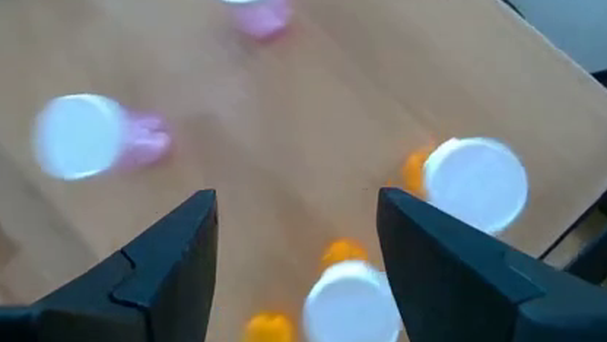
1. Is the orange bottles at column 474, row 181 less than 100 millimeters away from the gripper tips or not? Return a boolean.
true
